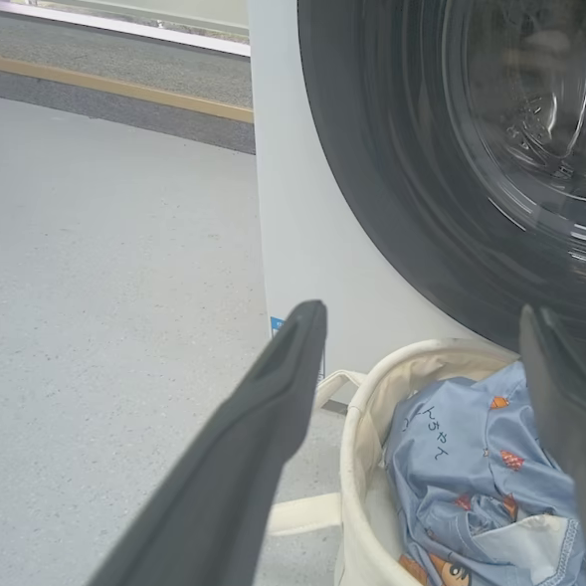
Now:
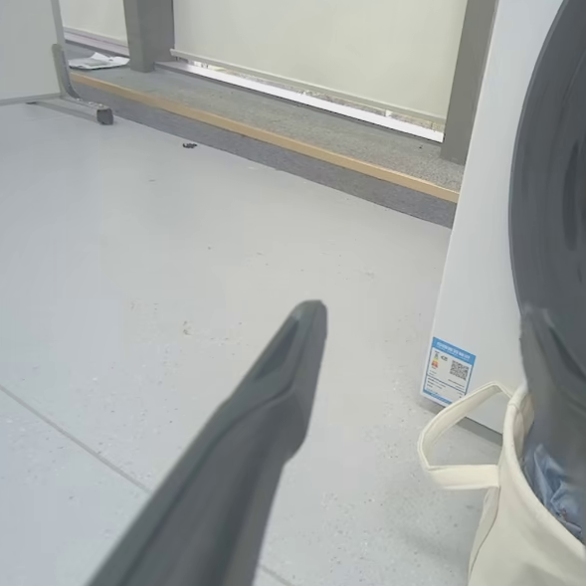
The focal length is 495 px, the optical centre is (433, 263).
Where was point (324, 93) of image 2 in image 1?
[141, 16]
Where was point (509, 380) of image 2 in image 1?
[371, 355]
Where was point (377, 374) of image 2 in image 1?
[222, 363]
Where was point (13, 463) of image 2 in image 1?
out of view
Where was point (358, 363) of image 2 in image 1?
[198, 353]
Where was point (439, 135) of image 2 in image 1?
hidden
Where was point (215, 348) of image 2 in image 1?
[2, 365]
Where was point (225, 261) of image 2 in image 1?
[18, 245]
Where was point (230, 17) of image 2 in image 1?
out of view
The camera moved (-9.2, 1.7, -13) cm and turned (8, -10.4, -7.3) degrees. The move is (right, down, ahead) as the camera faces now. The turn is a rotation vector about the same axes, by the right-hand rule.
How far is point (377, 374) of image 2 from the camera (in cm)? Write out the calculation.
Same point in image 1: (222, 363)
Lens distortion: small
Without the rotation = (222, 363) rotated by (-8, 10.4, 7.3) degrees = (302, 407)
Parallax in x = 302 - 377 = -75 px
Pixels from centre = 302 - 433 = -131 px
Depth = (focal length · move right - pixels from centre · move ahead) / parallax = (495 · (-9.2) - (-131) · (-13)) / (-75) = (-4554 - 1703) / (-75) = -6257 / (-75) = 83.4 cm
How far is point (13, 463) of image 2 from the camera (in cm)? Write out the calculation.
Same point in image 1: out of view, so can't triangulate
Estimated depth ≈ 59.6 cm
